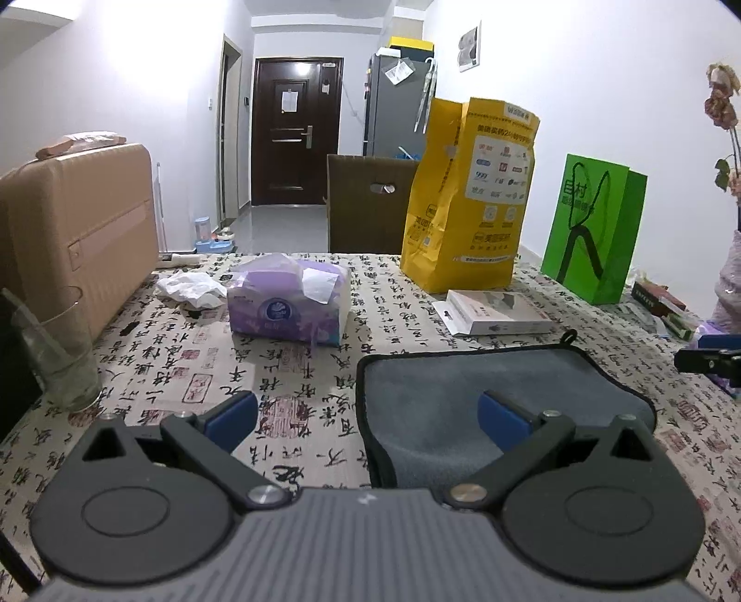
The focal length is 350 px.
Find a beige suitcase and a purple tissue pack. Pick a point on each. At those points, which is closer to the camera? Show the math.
Beige suitcase: pixel (88, 230), depth ≈ 30.3 cm
Purple tissue pack: pixel (279, 295), depth ≈ 37.2 cm
Depths: 30.3 < 37.2
Closer: beige suitcase
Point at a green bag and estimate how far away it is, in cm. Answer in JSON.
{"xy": [600, 197], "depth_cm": 52.1}
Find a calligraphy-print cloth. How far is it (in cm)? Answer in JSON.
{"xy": [166, 358], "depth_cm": 34.5}
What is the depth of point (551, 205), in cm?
126.1
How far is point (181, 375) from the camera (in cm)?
32.2
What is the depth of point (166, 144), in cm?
214.7
